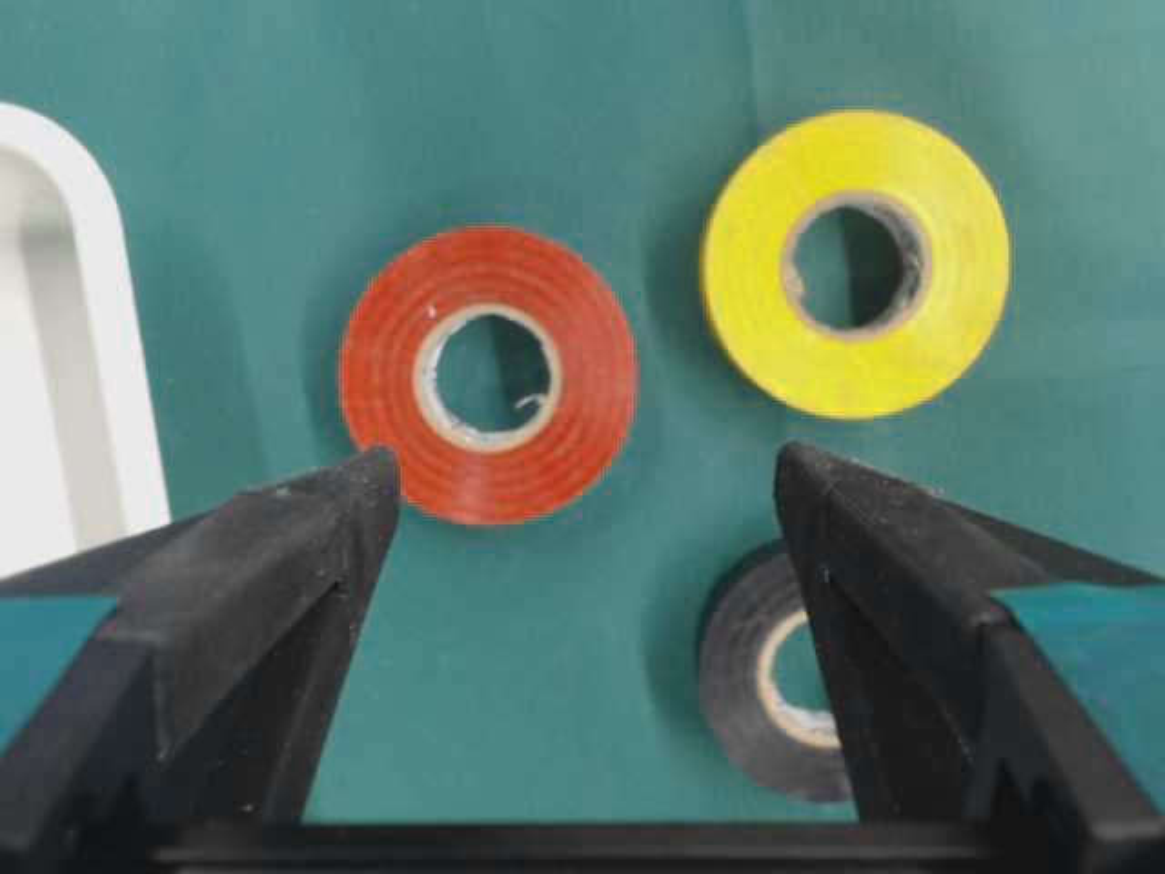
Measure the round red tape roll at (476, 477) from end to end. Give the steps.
True size ≈ 7.3 cm
Endpoints: (488, 228), (488, 523)
Apparent size = 523 - 228 = 295 px
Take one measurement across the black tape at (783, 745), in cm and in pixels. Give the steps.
True size ≈ 5.9 cm
Endpoints: (730, 570), (788, 793)
Apparent size = √((788 - 730)² + (793 - 570)²) = 230 px
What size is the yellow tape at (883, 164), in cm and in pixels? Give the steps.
True size ≈ 7.6 cm
Endpoints: (746, 375), (966, 154)
Apparent size = √((966 - 746)² + (375 - 154)²) = 312 px
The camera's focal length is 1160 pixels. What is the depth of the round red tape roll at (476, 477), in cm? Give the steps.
Distance = focal length × true size / apparent size = 1160 × 7.3 / 295 = 28.7 cm
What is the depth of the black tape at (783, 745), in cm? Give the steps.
Distance = focal length × true size / apparent size = 1160 × 5.9 / 230 = 29.8 cm
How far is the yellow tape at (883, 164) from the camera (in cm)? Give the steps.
Distance = focal length × true size / apparent size = 1160 × 7.6 / 312 = 28.3 cm
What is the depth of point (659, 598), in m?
0.311
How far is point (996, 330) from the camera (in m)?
0.303
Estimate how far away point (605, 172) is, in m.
0.302
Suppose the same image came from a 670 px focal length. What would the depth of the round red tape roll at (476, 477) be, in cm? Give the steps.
Distance = focal length × true size / apparent size = 670 × 7.3 / 295 = 16.6 cm
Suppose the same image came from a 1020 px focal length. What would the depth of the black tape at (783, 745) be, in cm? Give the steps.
Distance = focal length × true size / apparent size = 1020 × 5.9 / 230 = 26.2 cm
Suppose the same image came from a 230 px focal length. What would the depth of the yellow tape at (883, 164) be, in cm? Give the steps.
Distance = focal length × true size / apparent size = 230 × 7.6 / 312 = 5.6 cm
